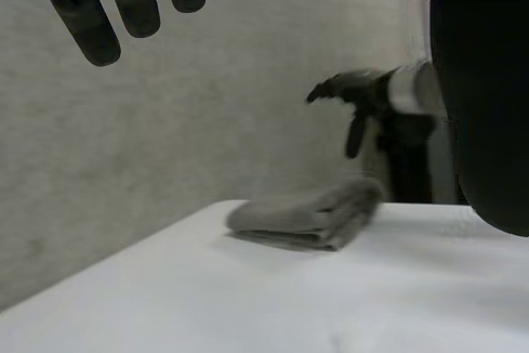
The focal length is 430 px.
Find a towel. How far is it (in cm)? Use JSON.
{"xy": [322, 219], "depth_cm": 61.6}
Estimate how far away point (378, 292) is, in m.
0.50
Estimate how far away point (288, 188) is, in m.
1.30
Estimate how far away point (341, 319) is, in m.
0.46
